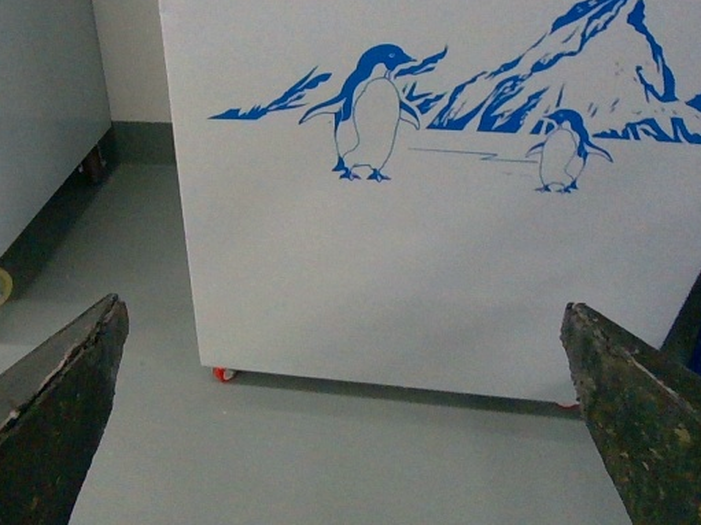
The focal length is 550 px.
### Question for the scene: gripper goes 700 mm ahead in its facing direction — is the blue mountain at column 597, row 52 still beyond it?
No.

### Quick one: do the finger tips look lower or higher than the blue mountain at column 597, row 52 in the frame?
Lower.

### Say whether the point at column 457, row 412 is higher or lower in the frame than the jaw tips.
Lower.

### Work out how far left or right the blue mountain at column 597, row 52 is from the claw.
Right by 9 in.

